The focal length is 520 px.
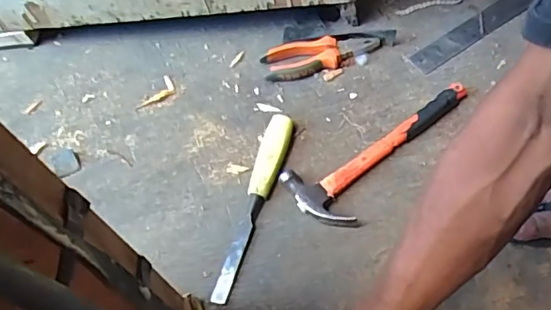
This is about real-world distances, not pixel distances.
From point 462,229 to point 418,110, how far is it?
0.29 metres

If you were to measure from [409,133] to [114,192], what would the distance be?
363 millimetres

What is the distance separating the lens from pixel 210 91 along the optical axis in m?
0.72

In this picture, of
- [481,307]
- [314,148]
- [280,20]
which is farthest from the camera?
[280,20]

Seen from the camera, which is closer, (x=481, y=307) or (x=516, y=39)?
(x=481, y=307)

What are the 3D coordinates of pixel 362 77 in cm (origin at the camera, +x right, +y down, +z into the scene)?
(11.8, -10.5, 69.7)

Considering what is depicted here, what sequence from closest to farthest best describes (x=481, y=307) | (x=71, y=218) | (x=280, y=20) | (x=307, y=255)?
1. (x=71, y=218)
2. (x=481, y=307)
3. (x=307, y=255)
4. (x=280, y=20)

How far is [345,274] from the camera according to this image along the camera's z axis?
1.849 ft

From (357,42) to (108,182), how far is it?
36.9cm

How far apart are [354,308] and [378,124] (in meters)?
0.23

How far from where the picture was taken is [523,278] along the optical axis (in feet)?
1.75

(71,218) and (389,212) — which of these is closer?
(71,218)

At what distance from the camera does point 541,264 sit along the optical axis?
0.54 m

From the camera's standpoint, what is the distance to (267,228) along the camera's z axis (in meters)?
0.60

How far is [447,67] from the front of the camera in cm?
68.9

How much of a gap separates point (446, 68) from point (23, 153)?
0.55m

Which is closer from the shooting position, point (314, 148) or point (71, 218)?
point (71, 218)

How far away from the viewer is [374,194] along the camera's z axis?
0.60 m

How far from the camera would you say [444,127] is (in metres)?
0.64

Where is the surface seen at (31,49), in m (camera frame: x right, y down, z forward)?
(-0.345, -0.151, 0.781)

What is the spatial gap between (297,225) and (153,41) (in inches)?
13.94

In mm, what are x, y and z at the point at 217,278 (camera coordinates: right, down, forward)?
(-62, 133, 579)

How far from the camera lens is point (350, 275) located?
562mm
